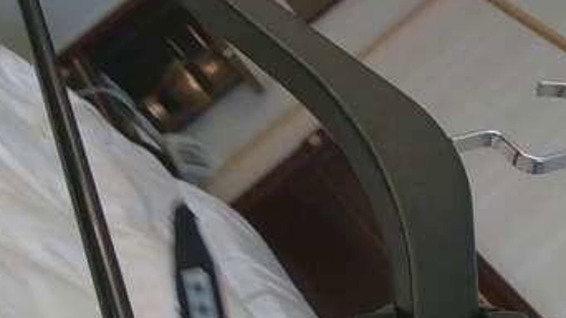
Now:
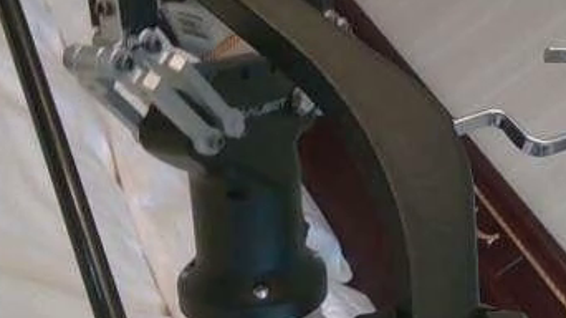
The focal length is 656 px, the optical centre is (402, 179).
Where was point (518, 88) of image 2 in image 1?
[513, 192]
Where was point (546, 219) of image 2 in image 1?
out of view
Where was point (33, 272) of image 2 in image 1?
out of view
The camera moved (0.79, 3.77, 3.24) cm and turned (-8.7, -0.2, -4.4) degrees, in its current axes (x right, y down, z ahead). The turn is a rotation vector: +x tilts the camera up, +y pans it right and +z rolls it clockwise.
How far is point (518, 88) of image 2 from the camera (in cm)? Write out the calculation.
Same point in image 1: (513, 192)
Lens distortion: small
Without the rotation = (513, 192) rotated by (8.7, 0.2, 4.4) degrees = (519, 101)
Disparity in y = 101 - 88 = 13 px
Pixels from centre = 101 - 179 = -78 px
Depth = (focal length * move down - pixels from centre * move ahead) / disparity = (656 * 3.77 - (-78) * 3.24) / 13 = (2473.12 - (-252.72)) / 13 = 2725.84 / 13 = 209.7 cm
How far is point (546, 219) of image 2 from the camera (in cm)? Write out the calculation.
Same point in image 1: out of view, so can't triangulate
Depth ≈ 188.7 cm
